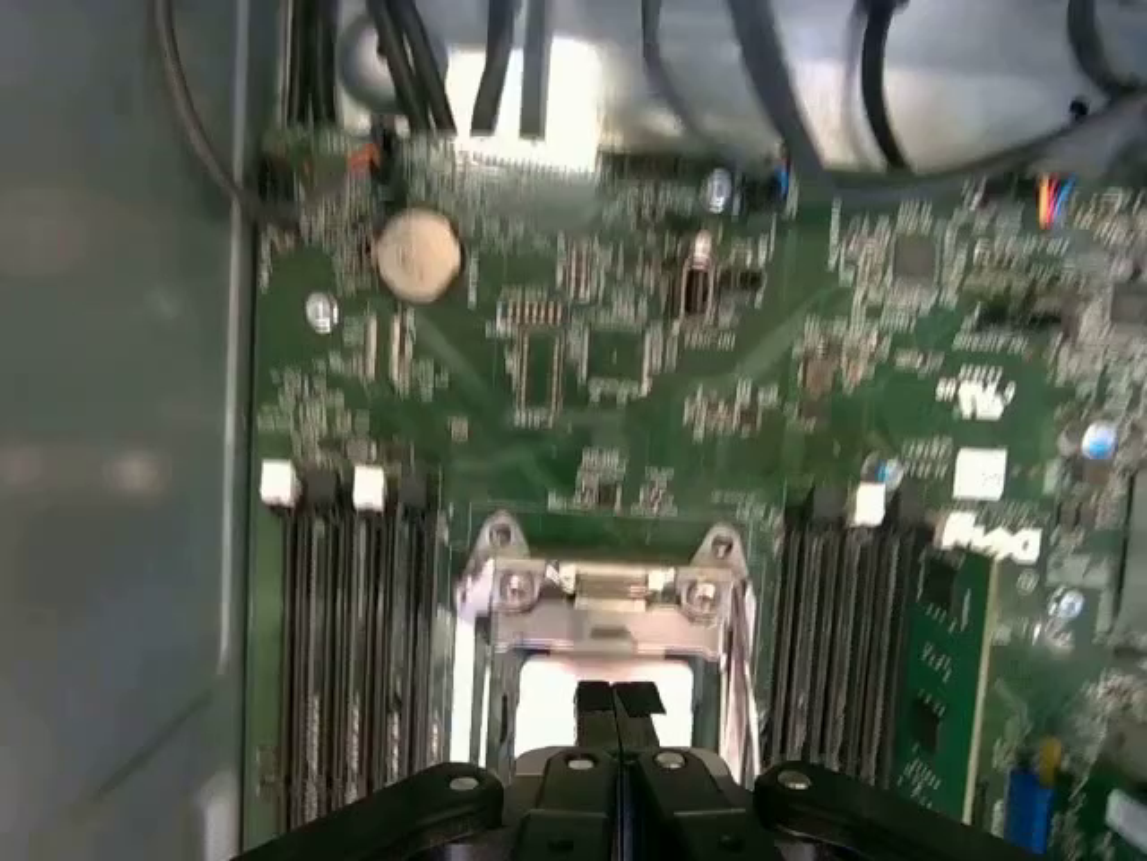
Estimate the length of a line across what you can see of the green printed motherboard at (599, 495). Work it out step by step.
Actual size ≈ 22.3 cm
Edge pixels: (256, 490), (1134, 503)
Size in pixels = √((1134 - 256)² + (503 - 490)²) = 878 px
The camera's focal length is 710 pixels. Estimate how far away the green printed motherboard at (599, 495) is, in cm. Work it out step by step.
Depth = focal length · actual size / size in pixels = 710 · 22.3 / 878 = 18.0 cm
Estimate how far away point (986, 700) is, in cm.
19.0
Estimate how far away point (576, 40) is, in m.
0.187
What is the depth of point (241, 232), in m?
0.168
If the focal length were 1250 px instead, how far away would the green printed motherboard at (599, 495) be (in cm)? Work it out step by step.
Depth = focal length · actual size / size in pixels = 1250 · 22.3 / 878 = 31.7 cm
